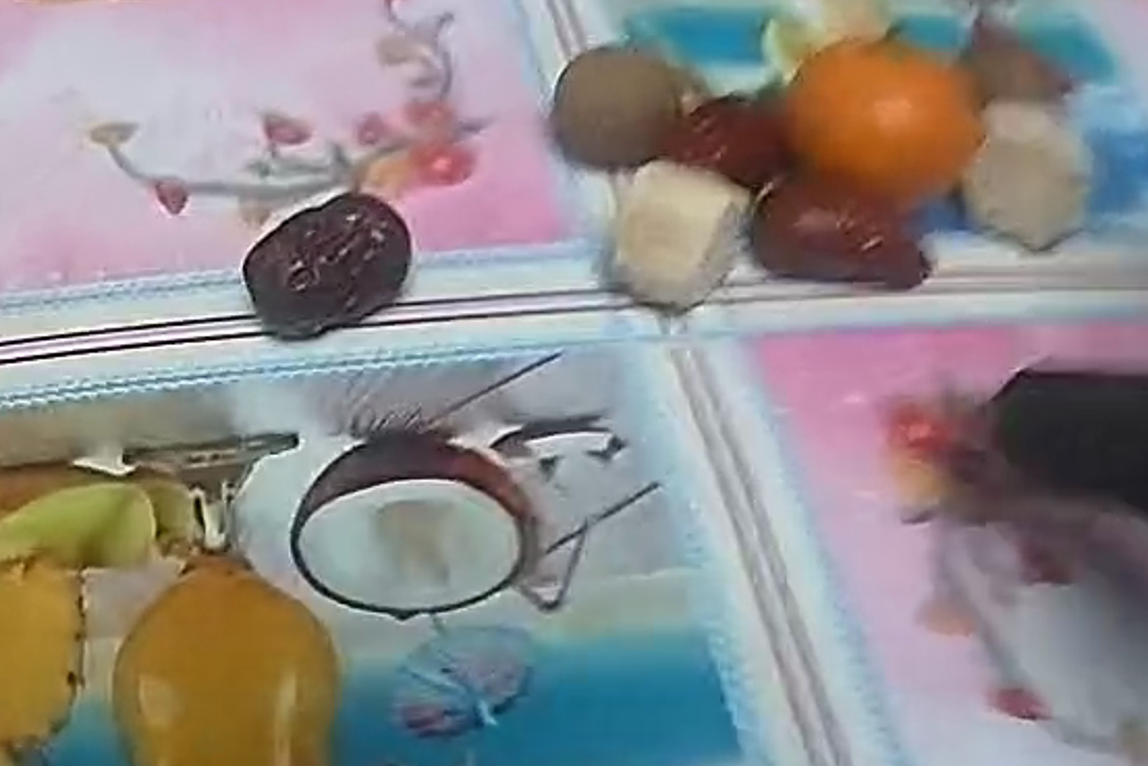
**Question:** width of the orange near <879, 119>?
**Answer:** Measured across, the orange near <879, 119> comes to 0.035 m.

